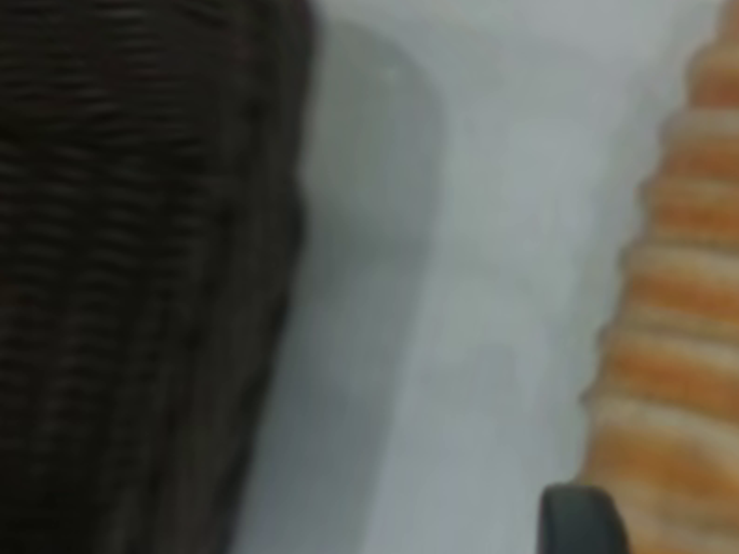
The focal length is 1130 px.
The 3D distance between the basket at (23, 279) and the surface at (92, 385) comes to 3.7 centimeters.
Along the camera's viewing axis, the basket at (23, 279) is 31.8 centimeters out.
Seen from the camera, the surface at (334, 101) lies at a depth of 31.5 centimeters.
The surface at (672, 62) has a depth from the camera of 29.1 centimeters.
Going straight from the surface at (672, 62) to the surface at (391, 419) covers 11.7 centimeters.
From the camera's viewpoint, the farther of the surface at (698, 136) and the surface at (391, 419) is the surface at (391, 419).
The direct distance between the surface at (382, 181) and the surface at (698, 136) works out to 9.1 centimeters.
